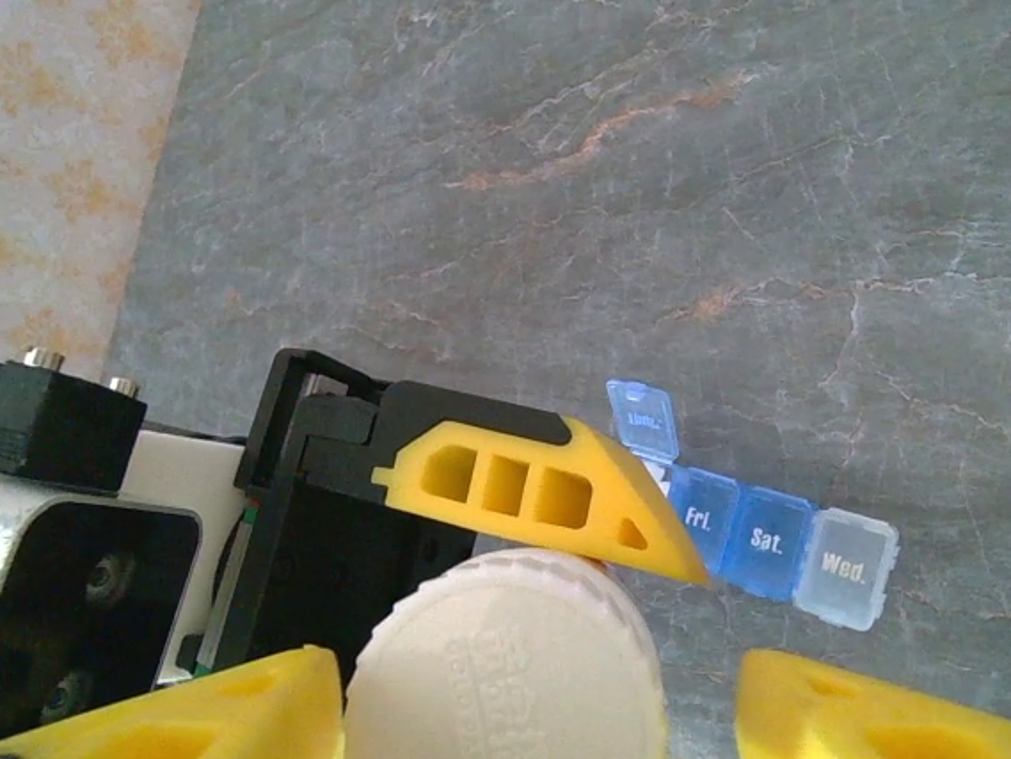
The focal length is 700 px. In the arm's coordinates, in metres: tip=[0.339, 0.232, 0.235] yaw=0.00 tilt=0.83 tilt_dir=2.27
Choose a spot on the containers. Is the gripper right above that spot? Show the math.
Containers: pixel (752, 534)
Spot straight below the gripper: (539, 682)
Error right in the picture ≈ -0.033 m (measured parallel to the ground, though from here the point appears right of the landing spot)
Error up in the picture ≈ 0.017 m
Picture right, in the arm's axes = (cos(yaw), sin(yaw)) = (cos(0.00), sin(0.00)) = (1.000, 0.000)
Picture up, in the arm's axes = (-sin(yaw), cos(yaw)) = (0.000, 1.000)
Move = error right * picture right + error up * picture up = -0.033 * (1.000, 0.000) + 0.017 * (0.000, 1.000) = (-0.033, 0.017) m
New position = tip + move = (0.339, 0.232) + (-0.033, 0.017) = (0.306, 0.249) m
Length of the move = sqrt((-0.033)^2 + 0.017^2) = 0.037 m
Lined up (within 0.02 m)? 0.037 >= 0.02, so no
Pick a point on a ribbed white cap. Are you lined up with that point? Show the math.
Ribbed white cap: pixel (503, 711)
Spot straight below the gripper: (539, 682)
Error right in the picture ≈ 0.001 m
Error up in the picture ≈ -0.002 m
Picture right, in the arm's axes = (cos(yaw), sin(yaw)) = (cos(0.00), sin(0.00)) = (1.000, 0.000)
Picture up, in the arm's axes = (-sin(yaw), cos(yaw)) = (0.000, 1.000)
Move = error right * picture right + error up * picture up = 0.001 * (1.000, 0.000) + (-0.002) * (0.000, 1.000) = (0.001, -0.002) m
New position = tip + move = (0.339, 0.232) + (0.001, -0.002) = (0.340, 0.230) m
Length of the move = sqrt(0.001^2 + (-0.002)^2) = 0.002 m
Lined up (within 0.02 m)? 0.002 < 0.02, so yes
